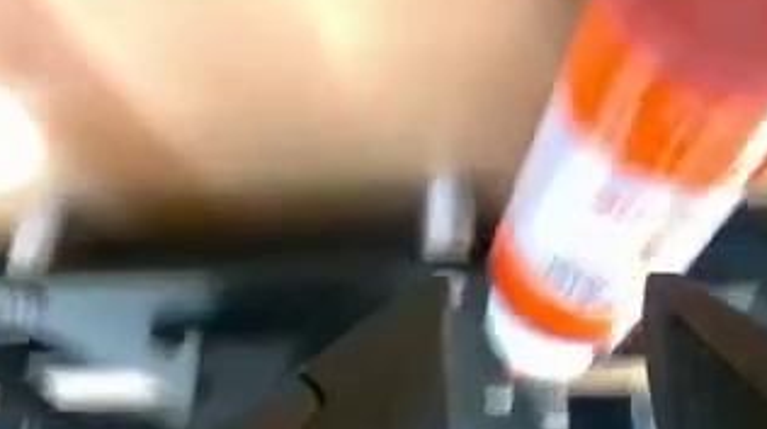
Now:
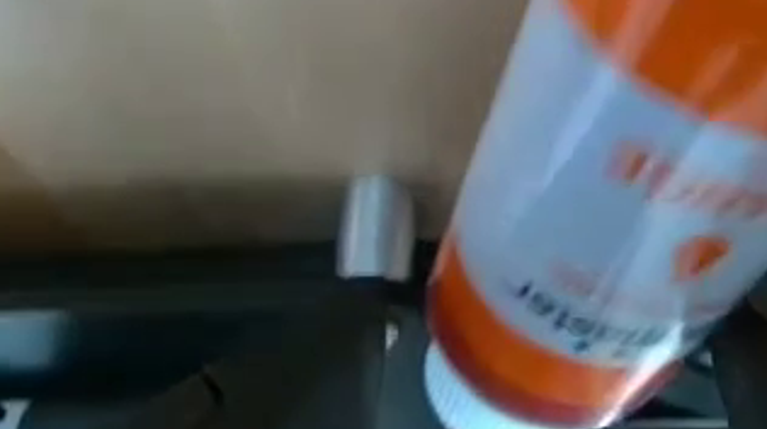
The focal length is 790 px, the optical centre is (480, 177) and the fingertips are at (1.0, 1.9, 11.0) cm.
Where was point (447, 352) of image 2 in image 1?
[499, 304]
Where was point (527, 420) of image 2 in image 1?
[556, 349]
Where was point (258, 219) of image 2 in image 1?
[360, 205]
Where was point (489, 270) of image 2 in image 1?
[525, 258]
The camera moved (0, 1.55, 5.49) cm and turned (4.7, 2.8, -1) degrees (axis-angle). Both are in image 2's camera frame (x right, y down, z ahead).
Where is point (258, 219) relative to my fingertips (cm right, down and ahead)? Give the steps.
In image 1: (360, 205)
Lens distortion: small
With the camera's turn undone = (360, 205) rotated by (-4.7, -2.8, 1) degrees = (318, 268)
Parallax in x = 318 - 258 = 60 px
Pixels from centre = 318 - 480 = -162 px
Depth = (focal length · move right - pixels from centre · move ahead) / parallax = (790 · 0 - (-162) · 5.49) / 60 = (0 - (-889.38)) / 60 = 889.38 / 60 = 14.8 cm
Right of the camera = (x - centre x) · depth / focal length = (258 - 480) · 14.8 / 790 = -4.2 cm
Down from the camera = (y - centre y) · depth / focal length = (219 - 177) · 14.8 / 790 = 0.8 cm
Offset = (right, down, depth) - fingertips = (-4.2, 0.8, 14.8) - (1.0, 1.9, 11.0) = (-5.2, -1.1, 3.8) cm
Between the fingers? no
